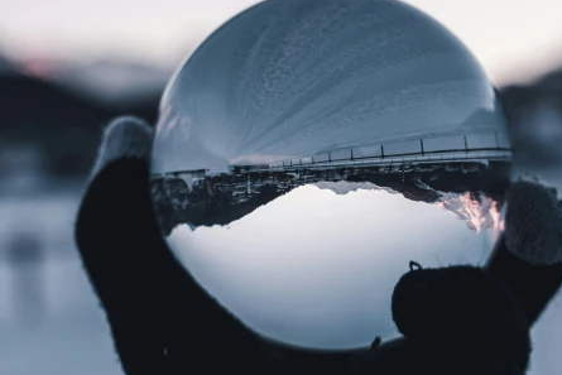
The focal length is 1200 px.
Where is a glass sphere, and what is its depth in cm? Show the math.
Position in the image: (328, 162)
Edge pixels: (185, 265), (470, 56)
Size in pixels = √((470 - 185)² + (265 - 56)²) = 353 px
Actual size ≈ 7.9 cm
Depth = focal length · actual size / size in pixels = 1200 · 7.9 / 353 = 26.9 cm
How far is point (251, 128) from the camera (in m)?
0.26
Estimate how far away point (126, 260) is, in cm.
33.6
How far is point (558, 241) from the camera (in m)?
0.31
